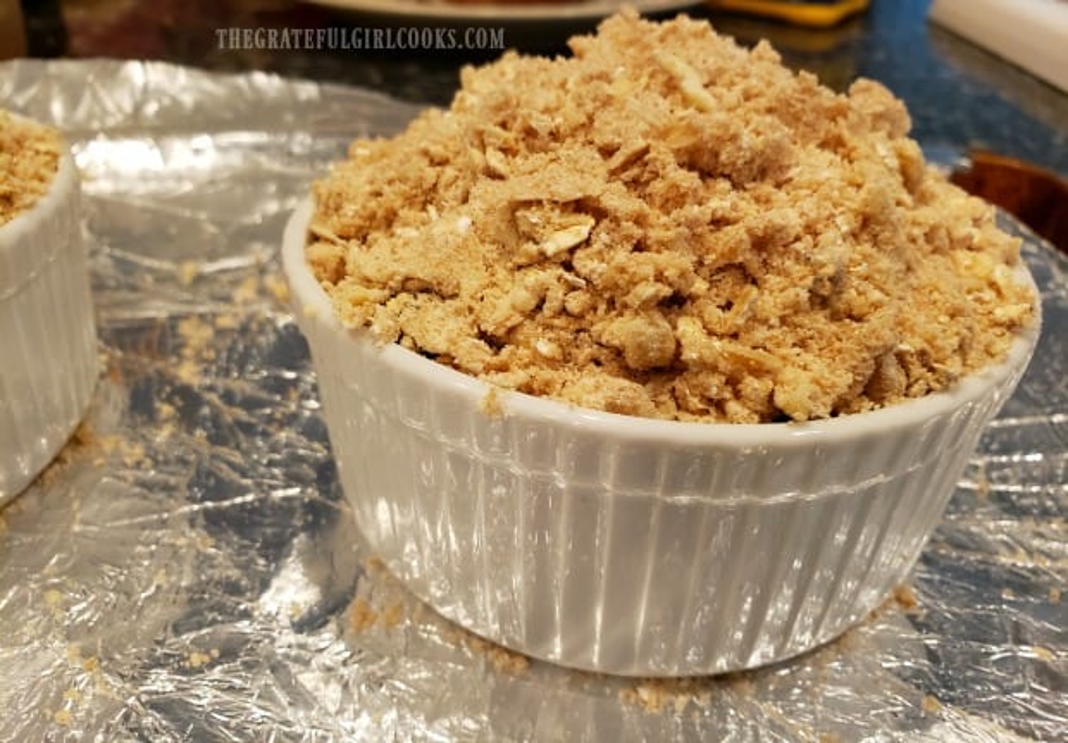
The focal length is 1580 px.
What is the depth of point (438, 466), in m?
0.21
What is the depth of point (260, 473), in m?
0.27
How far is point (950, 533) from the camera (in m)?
0.26
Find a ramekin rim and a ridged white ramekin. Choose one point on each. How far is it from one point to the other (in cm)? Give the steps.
Ramekin rim: at (650, 426), depth ~ 19.4 cm
Ridged white ramekin: at (634, 504), depth ~ 20.2 cm
Gap across the image ~ 1.0 cm
Depth gap = 20.2 - 19.4 = 0.8 cm
Total distance = sqrt(gap across the image**2 + depth gap**2) = sqrt(1.0**2 + 0.8**2) = 1.3 cm
